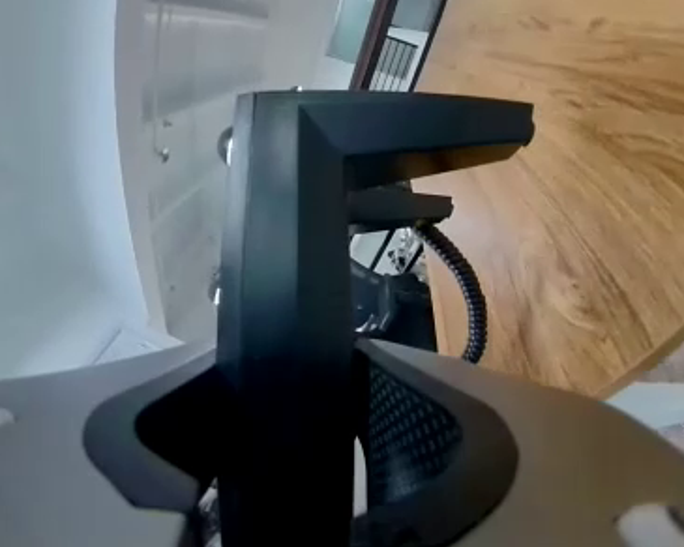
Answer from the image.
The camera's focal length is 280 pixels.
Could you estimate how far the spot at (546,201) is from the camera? 22.5 cm
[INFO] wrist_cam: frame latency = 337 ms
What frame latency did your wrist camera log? The logged frame latency was 337 ms.
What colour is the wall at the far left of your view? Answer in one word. White
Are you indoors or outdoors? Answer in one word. Indoors
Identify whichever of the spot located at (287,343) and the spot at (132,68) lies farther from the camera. the spot at (132,68)
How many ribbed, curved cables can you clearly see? Just one
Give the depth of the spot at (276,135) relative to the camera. 9.1 cm
